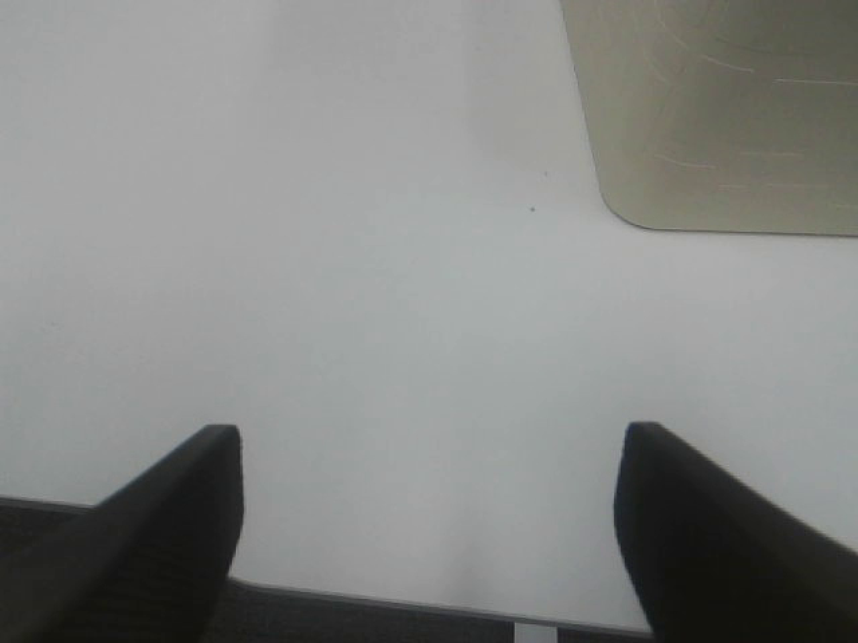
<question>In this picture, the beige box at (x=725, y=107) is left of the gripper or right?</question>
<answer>Looks like right.</answer>
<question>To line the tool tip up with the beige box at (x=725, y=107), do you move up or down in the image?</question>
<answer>Up from the camera's view.</answer>
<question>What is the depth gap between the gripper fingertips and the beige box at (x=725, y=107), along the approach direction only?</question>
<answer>It's 9.6 inches.</answer>
